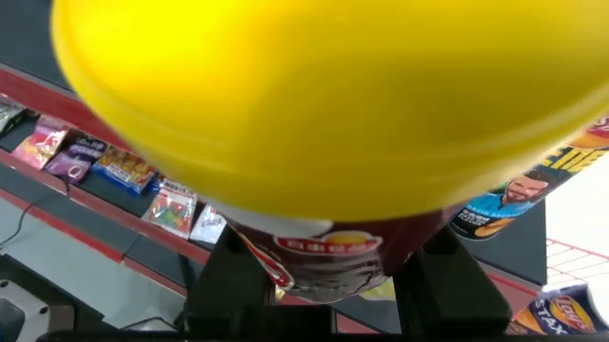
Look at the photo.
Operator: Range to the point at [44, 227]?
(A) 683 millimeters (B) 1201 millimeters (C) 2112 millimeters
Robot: B
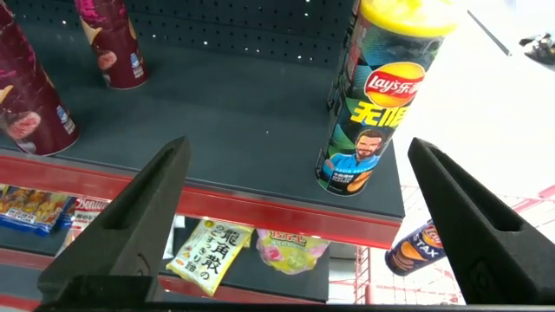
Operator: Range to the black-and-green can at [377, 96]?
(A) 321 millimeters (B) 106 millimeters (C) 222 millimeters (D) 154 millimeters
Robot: C
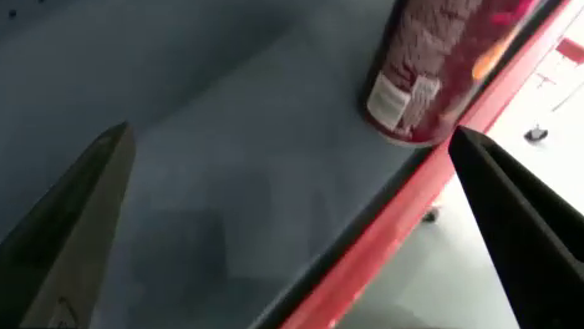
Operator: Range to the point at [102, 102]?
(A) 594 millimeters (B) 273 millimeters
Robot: B
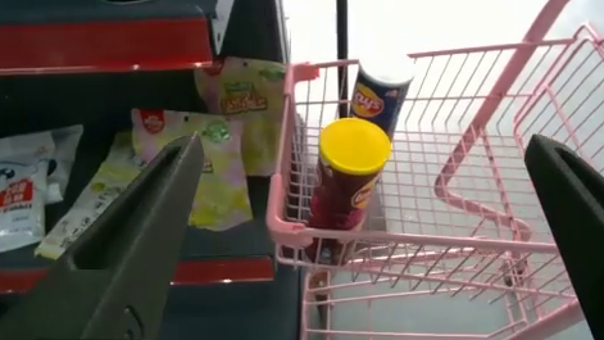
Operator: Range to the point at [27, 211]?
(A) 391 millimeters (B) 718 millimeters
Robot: B
